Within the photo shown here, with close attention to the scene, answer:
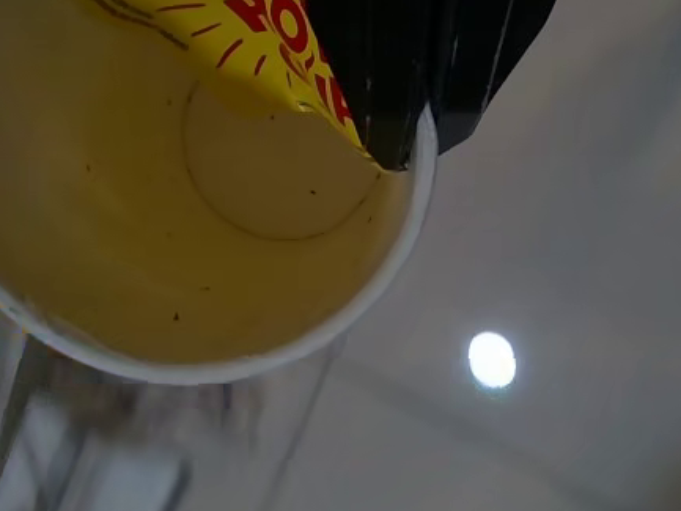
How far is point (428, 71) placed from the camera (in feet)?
0.27

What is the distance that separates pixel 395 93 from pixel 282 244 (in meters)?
0.09

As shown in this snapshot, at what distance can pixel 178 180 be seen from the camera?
0.17m

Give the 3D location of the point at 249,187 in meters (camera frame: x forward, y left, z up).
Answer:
(0.169, 0.025, 0.018)

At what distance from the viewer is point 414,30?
0.07 meters

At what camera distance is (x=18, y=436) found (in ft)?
2.49

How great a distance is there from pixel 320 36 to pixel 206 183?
0.10 m

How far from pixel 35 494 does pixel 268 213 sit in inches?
32.03

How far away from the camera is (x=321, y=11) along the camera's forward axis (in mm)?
72

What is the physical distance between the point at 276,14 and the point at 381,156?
5.0 cm

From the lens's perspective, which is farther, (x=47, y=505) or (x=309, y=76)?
(x=47, y=505)

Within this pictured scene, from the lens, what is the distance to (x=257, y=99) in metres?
0.16

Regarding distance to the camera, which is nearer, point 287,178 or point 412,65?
point 412,65

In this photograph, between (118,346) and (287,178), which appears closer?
(118,346)

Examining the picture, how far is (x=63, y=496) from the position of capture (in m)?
0.83

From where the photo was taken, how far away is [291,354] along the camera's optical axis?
0.10 meters

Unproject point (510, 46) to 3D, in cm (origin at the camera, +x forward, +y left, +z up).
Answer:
(7.5, -2.1, 2.5)
